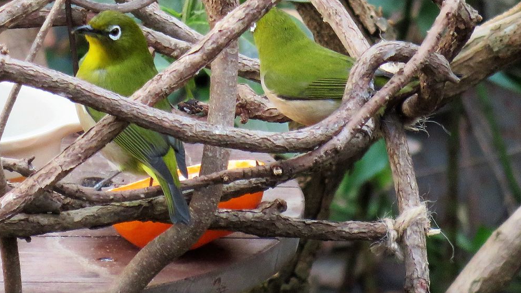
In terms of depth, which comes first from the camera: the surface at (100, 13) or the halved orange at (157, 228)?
The closer one is the halved orange at (157, 228).
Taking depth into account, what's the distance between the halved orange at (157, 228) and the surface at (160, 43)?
It's about 6.8 inches.
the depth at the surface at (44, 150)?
Somewhere near 23.0 inches.
